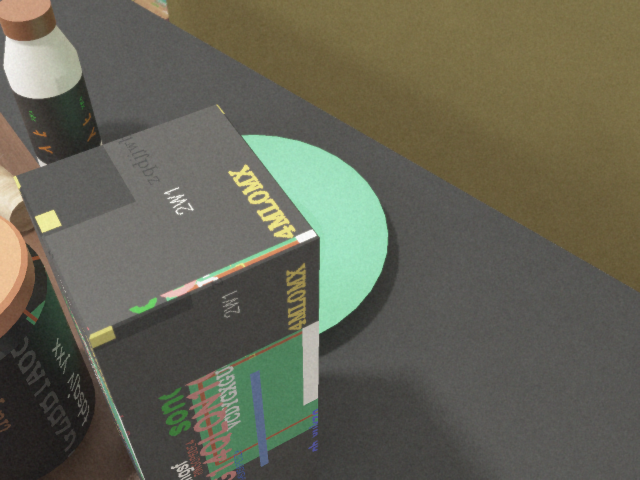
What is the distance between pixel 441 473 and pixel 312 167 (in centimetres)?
21.6

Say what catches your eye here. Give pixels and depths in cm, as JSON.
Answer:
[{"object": "bottle", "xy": [47, 81], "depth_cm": 45.8}]

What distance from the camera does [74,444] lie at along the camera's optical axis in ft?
1.273

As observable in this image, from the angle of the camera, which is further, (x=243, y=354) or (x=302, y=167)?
(x=302, y=167)

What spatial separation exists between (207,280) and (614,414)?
10.86 inches

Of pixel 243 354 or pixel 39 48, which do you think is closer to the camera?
pixel 243 354

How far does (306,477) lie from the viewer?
1.225 feet

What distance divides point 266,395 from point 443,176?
560mm

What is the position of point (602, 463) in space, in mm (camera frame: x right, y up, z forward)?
(144, -114, 395)

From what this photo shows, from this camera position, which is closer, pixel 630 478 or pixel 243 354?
pixel 243 354

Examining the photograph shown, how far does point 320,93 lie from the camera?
879mm

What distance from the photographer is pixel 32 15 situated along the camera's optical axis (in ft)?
1.433

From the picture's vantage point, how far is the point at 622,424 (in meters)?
0.409

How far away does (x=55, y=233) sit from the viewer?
9.53 inches

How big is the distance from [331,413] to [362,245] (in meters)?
0.108

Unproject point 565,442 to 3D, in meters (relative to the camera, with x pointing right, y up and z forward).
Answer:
(0.127, -0.105, 0.402)

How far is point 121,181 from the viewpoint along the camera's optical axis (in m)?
0.257

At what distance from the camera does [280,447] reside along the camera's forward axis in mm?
334
